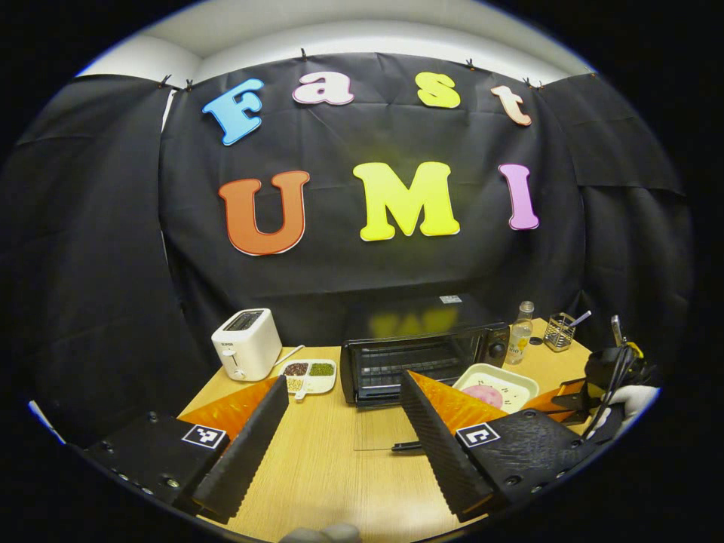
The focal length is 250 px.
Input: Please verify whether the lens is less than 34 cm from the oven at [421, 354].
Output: no
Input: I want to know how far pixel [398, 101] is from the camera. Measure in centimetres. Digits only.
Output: 68.9
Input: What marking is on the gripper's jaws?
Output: Black-and-white square markers
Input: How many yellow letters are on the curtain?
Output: Two
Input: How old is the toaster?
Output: The photo can't show how old the toaster is.
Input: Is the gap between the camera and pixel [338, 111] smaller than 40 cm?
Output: no
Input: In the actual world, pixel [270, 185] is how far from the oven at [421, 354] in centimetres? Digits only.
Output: 71.1
